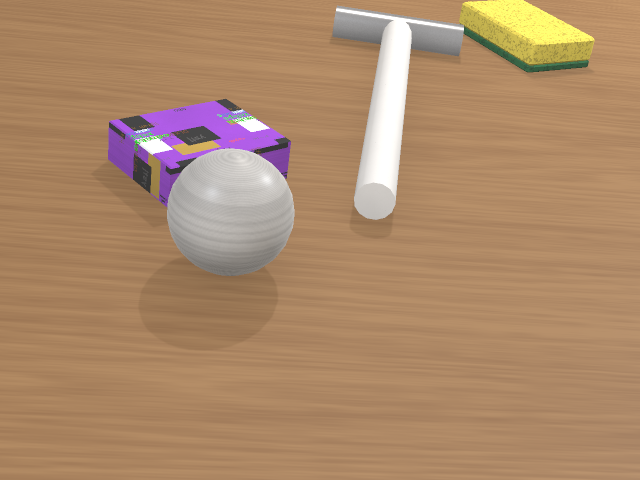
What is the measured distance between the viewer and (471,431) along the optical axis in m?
0.474

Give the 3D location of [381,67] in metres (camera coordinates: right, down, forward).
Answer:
(0.047, -0.131, 0.799)

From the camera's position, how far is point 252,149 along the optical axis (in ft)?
2.087

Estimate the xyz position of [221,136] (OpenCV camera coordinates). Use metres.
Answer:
(-0.060, -0.064, 0.645)

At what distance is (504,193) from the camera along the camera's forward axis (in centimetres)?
68.8

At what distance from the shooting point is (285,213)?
1.760 ft

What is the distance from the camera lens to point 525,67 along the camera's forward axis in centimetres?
89.2

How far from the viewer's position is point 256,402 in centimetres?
47.3

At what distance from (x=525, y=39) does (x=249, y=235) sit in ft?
1.482

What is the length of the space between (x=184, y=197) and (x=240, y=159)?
3.4cm

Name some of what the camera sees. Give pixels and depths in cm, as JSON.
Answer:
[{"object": "box", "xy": [187, 138], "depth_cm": 63.7}, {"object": "ball", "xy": [230, 212], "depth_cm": 51.9}]

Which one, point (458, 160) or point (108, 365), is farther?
point (458, 160)

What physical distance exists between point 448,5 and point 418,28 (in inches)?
6.14

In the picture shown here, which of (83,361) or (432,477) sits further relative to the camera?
(83,361)

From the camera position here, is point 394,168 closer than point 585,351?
No

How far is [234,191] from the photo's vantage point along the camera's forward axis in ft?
1.709

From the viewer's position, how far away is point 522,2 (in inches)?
38.46

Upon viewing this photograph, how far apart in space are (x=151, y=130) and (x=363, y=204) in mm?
137
